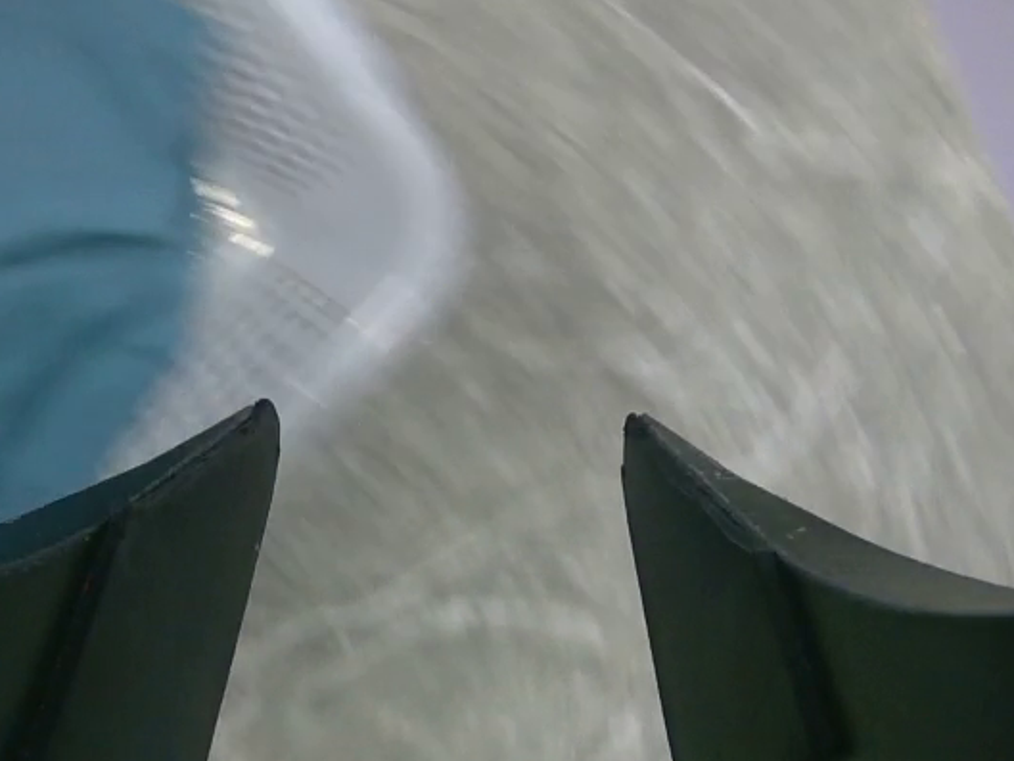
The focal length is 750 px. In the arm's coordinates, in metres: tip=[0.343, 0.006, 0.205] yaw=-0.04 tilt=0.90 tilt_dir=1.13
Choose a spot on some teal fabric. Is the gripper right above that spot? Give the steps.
Teal fabric: pixel (31, 56)
Where the gripper would land: (268, 345)
Gap right in the picture ≈ -0.083 m
Gap up in the picture ≈ 0.100 m
Picture right, in the arm's axes = (cos(yaw), sin(yaw)) = (cos(-0.04), sin(-0.04)) = (0.999, -0.040)
Picture up, in the arm's axes = (-sin(yaw), cos(yaw)) = (0.040, 0.999)
Move = gap right × picture right + gap up × picture up = -0.083 × (0.999, -0.040) + 0.100 × (0.040, 0.999) = (-0.079, 0.103) m
Target = tip + move = (0.343, 0.006) + (-0.079, 0.103) = (0.264, 0.109) m
Distance to move = √((-0.079)² + 0.103²) = 0.130 m
Lined up (within 0.02 m)? 0.130 ≥ 0.02, so no
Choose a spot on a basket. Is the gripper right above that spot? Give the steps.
Basket: pixel (330, 200)
Where the gripper would land: (268, 345)
Gap right in the picture ≈ 0.026 m
Gap up in the picture ≈ 0.063 m
Picture right, in the arm's axes = (cos(yaw), sin(yaw)) = (cos(-0.04), sin(-0.04)) = (0.999, -0.040)
Picture up, in the arm's axes = (-sin(yaw), cos(yaw)) = (0.040, 0.999)
Move = gap right × picture right + gap up × picture up = 0.026 × (0.999, -0.040) + 0.063 × (0.040, 0.999) = (0.028, 0.062) m
Target = tip + move = (0.343, 0.006) + (0.028, 0.062) = (0.371, 0.068) m
Distance to move = √(0.028² + 0.062²) = 0.068 m
Lined up (within 0.02 m)? 0.068 ≥ 0.02, so no
